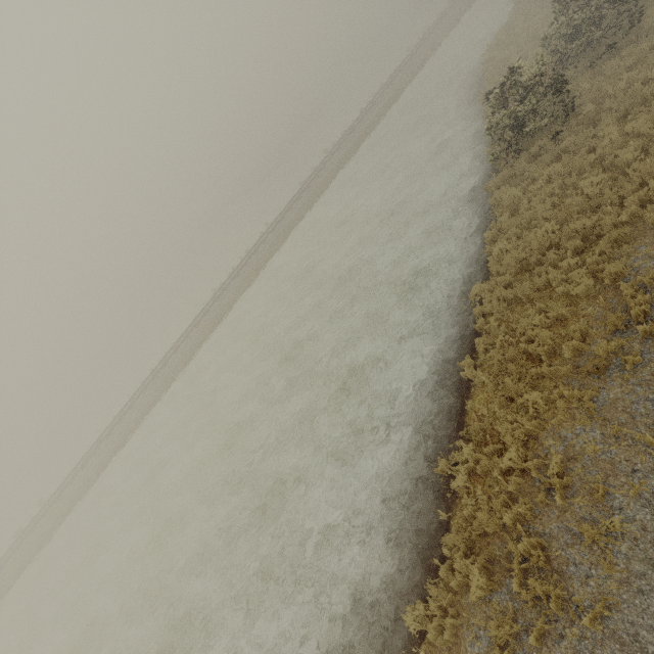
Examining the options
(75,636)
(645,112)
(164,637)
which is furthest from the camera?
(75,636)

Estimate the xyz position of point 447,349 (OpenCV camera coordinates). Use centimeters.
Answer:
(386, 74, 1052)

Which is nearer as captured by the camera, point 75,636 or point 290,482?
point 290,482

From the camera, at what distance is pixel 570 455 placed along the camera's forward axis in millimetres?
6582

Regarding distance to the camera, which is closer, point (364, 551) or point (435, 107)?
point (364, 551)

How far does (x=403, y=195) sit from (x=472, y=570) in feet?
60.5

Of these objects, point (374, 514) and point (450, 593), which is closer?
point (450, 593)

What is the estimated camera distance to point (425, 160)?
20359 millimetres

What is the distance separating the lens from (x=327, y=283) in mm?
19453

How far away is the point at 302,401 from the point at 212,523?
20.4 ft

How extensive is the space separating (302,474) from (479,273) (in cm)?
952

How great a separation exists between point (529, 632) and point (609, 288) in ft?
24.6

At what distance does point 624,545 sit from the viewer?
5391 mm

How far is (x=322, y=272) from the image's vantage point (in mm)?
20906

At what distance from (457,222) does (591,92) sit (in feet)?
20.8

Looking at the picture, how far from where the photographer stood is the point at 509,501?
6.73 meters

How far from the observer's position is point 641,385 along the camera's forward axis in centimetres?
649

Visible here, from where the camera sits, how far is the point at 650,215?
8.37m

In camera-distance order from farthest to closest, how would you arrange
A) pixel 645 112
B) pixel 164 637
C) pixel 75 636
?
pixel 75 636 → pixel 164 637 → pixel 645 112

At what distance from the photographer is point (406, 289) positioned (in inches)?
553
